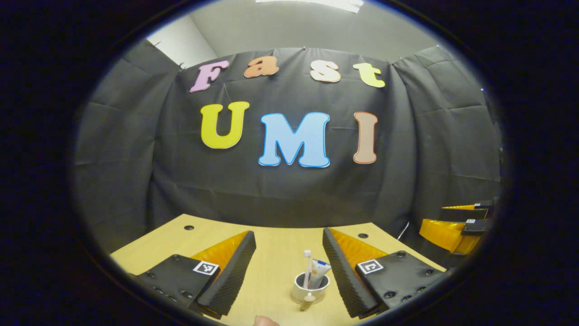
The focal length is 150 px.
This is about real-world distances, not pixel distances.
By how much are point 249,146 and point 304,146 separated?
0.294m

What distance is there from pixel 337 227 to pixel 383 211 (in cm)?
31.7

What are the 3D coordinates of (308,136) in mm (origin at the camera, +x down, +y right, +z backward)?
(-190, 104, -750)

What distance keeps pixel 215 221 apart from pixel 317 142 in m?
0.811

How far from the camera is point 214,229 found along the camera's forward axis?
64.9 cm

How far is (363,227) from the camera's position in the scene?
736mm

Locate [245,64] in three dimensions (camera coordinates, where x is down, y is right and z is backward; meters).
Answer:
(-0.781, -0.290, -0.701)

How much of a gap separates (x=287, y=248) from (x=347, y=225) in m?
0.451

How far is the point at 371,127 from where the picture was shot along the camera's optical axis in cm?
72.7

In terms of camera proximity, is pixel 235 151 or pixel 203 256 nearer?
pixel 203 256

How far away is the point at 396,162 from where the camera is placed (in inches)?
26.85

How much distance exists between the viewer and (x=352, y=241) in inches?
3.83

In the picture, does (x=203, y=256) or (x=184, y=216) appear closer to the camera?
(x=203, y=256)

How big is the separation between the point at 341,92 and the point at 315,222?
35.75 inches

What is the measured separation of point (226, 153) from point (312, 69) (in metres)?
0.809

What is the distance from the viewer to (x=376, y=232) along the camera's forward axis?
0.653 meters

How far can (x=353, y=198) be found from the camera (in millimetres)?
785

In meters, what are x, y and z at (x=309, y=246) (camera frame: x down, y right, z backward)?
(0.418, 0.092, -0.574)

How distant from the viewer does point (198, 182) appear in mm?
768

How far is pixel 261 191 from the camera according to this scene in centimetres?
77.4
